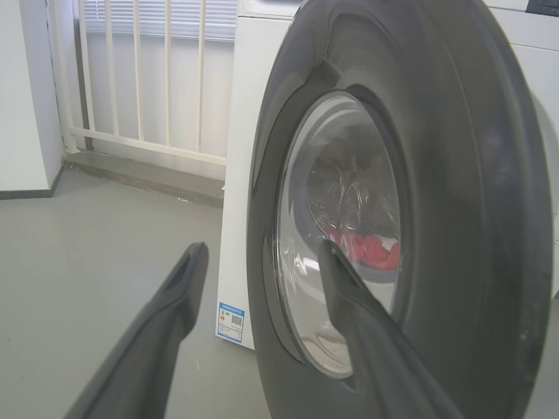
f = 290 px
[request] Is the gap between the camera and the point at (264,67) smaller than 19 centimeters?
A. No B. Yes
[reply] A
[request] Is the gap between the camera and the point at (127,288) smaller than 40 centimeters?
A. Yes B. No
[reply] B
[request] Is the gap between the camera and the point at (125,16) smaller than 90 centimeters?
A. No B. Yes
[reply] A
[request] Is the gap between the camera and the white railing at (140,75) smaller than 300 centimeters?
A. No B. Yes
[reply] B
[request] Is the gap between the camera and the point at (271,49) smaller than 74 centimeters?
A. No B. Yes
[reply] B
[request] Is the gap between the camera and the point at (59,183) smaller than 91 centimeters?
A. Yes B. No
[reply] B
